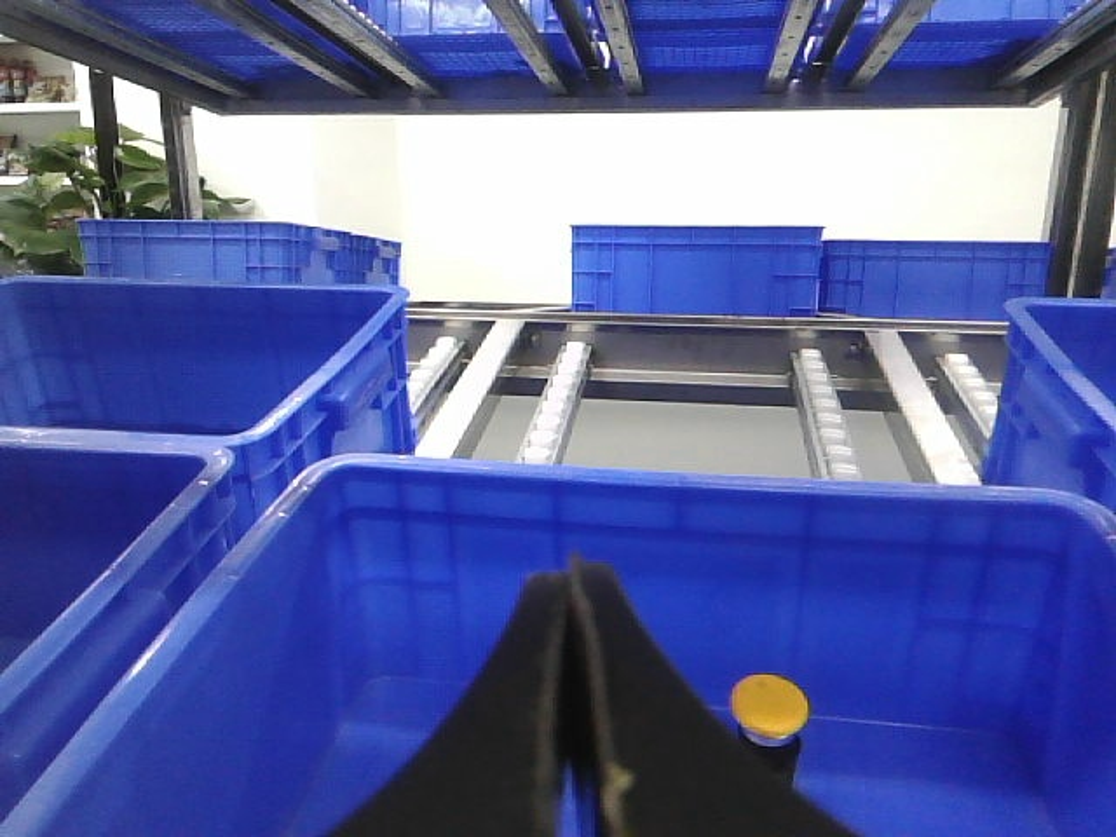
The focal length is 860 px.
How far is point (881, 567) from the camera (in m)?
0.474
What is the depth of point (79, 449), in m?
0.529
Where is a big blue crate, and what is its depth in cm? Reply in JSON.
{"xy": [761, 271], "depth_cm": 149.4}
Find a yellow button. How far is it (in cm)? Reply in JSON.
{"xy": [769, 705], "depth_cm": 43.5}
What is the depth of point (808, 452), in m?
0.917
